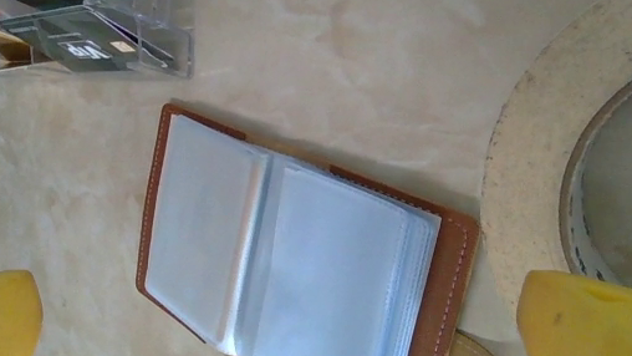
Along the approach axis only, how far from the fingertips to the tape roll seen at x=533, y=182? A rough figure will do. Use a full sentence.

Ignoring sideways offset, the tape roll seen at x=533, y=182 is ahead of the fingertips along the gripper's pointing direction by 1 inch.

Right or left: which way to slide the gripper toward the tape roll seen at x=533, y=182? Use a full sentence.

For alignment with the tape roll seen at x=533, y=182, the direction of travel is right.

